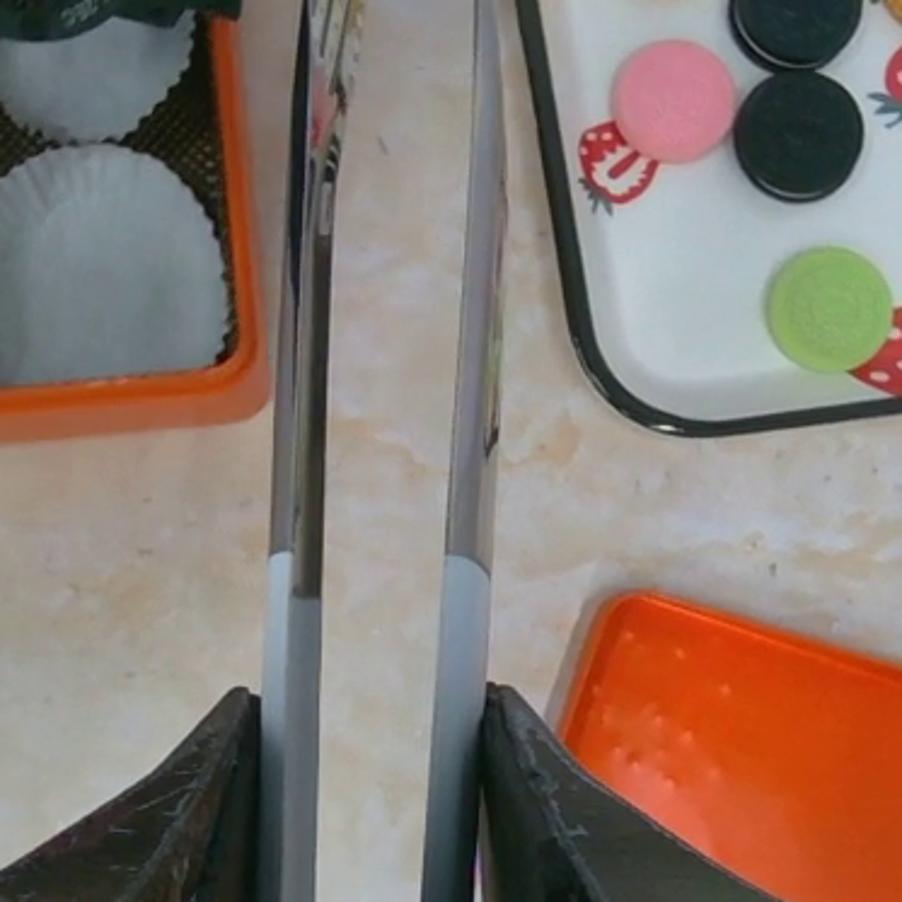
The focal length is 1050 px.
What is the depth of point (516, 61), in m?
0.384
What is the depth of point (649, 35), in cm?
38.3
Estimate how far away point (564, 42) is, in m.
0.382
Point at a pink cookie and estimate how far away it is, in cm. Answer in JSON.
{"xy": [671, 90], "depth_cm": 37.9}
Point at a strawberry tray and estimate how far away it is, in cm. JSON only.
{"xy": [678, 240], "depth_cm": 37.8}
